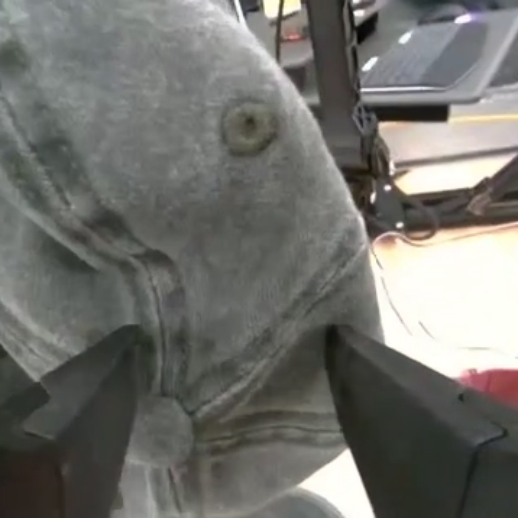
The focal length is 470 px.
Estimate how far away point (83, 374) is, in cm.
7.7
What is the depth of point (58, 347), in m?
0.112
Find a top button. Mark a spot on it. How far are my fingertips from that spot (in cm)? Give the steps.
Where the fingertips would meet: at (239, 347), depth ≈ 11.0 cm
Top button: at (251, 126), depth ≈ 9.2 cm
Forward = object depth − fingertip depth = 9.2 − 11.0 = -1.8 cm
Right of the fingertips ≈ 0.1 cm
Down from the fingertips ≈ -4.6 cm
Distance = √(forward² + right² + down²) = √((-1.8)² + 0.1² + (-4.6)²) = 4.9 cm
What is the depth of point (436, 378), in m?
0.077
